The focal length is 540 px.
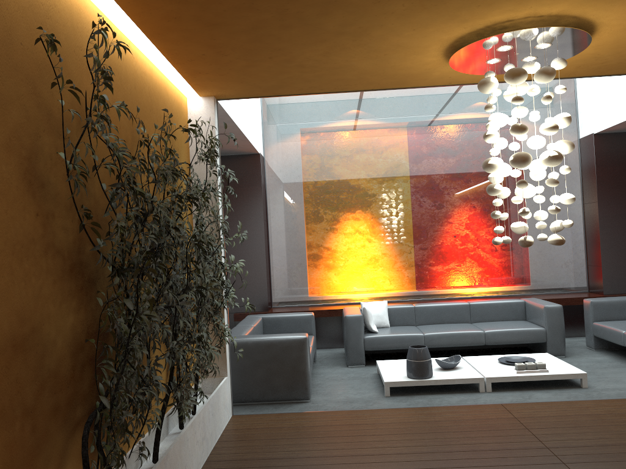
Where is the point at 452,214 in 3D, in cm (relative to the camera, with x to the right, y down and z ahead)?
(221, -31, 857)

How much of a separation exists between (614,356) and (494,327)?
143cm

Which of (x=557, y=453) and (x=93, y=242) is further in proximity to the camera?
(x=557, y=453)

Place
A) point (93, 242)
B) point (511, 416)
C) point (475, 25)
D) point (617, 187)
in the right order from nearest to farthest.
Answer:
point (93, 242), point (475, 25), point (511, 416), point (617, 187)

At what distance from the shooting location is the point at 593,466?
3.58 meters

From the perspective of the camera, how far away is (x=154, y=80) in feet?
13.5

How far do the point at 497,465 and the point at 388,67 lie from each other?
3.12 m

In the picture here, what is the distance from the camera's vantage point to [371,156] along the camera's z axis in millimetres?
8635

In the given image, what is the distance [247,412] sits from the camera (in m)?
5.19

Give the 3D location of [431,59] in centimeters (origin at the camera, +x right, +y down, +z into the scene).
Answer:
(94, -140, 433)

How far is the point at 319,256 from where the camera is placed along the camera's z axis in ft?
28.3

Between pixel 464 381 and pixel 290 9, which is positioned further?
pixel 464 381

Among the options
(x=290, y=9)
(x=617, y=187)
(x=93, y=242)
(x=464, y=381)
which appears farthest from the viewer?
(x=617, y=187)

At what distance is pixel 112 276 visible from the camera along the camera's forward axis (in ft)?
9.22

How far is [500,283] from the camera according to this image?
853 cm

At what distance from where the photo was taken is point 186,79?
14.8 feet

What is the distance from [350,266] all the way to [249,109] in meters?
2.92

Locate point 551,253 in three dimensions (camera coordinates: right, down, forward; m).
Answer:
(3.75, 0.30, 8.51)

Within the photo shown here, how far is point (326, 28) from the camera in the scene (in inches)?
142

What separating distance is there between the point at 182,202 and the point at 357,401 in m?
3.00

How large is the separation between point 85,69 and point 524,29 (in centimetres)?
277

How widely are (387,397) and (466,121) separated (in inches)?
195
